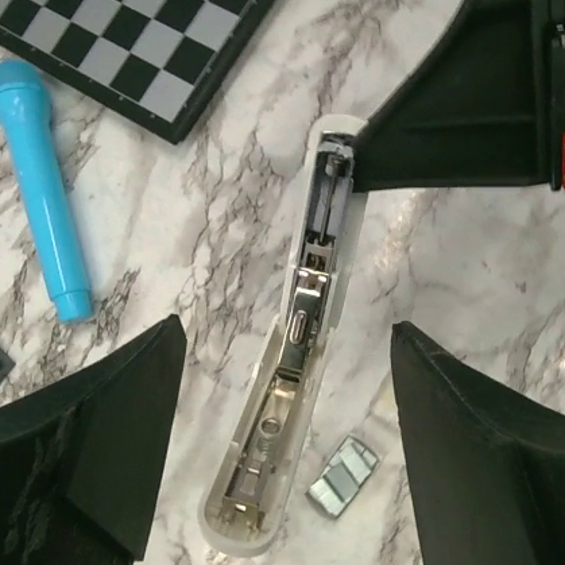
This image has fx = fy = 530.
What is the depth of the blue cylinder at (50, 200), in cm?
45.5
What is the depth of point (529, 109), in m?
0.183
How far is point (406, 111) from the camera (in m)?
0.199
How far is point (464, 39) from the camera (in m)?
0.181
